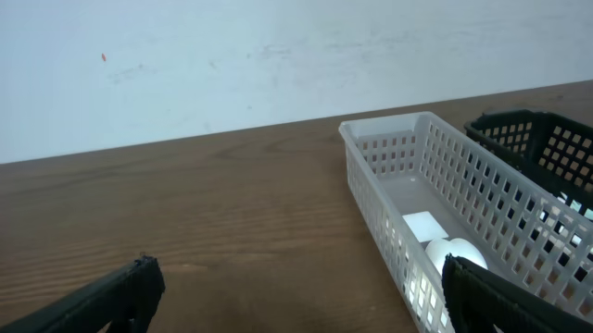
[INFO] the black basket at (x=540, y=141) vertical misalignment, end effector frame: down 6.7 centimeters
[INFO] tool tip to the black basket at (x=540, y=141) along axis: 28.8 centimeters
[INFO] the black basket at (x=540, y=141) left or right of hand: right
